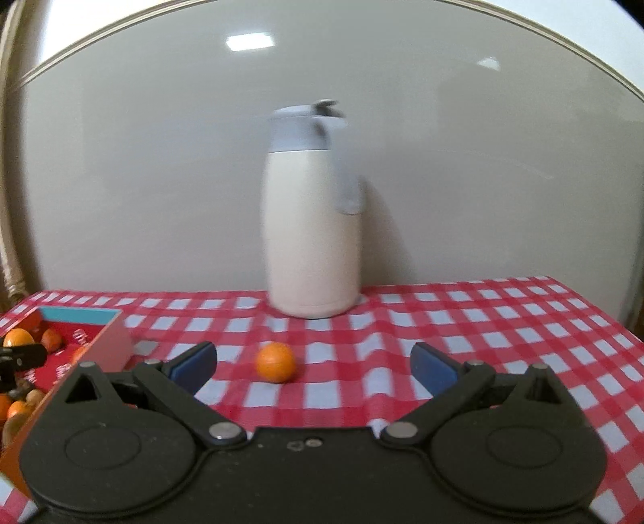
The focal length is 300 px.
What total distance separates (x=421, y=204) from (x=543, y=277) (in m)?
0.302

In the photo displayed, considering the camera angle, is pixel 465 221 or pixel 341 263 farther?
pixel 465 221

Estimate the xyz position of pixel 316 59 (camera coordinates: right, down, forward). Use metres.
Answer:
(0.005, -0.339, 0.387)

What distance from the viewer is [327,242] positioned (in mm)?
350

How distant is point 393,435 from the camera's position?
0.055m

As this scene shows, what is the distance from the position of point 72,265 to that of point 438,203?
75.2 cm

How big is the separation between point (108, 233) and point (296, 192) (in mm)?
416

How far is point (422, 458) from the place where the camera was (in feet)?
0.156

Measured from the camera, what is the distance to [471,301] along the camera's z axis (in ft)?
1.323

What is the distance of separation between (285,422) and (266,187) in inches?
10.46

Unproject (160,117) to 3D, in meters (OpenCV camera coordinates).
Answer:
(-0.263, -0.269, 0.419)

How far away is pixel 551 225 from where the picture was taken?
465 millimetres

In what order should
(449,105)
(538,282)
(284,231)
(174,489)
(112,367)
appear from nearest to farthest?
1. (174,489)
2. (112,367)
3. (284,231)
4. (449,105)
5. (538,282)

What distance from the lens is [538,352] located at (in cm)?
27.0

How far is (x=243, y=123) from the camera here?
1.402ft

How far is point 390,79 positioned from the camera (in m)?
0.395

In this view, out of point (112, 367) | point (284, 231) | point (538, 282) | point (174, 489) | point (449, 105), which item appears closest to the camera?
point (174, 489)

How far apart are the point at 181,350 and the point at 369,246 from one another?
12.90 inches

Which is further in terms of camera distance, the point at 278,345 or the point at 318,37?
the point at 318,37

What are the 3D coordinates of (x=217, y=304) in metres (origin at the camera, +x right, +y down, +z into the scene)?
(-0.141, 0.044, 0.429)

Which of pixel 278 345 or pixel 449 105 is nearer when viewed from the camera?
pixel 278 345

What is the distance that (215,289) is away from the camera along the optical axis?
525 mm

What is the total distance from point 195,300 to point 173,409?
0.410m
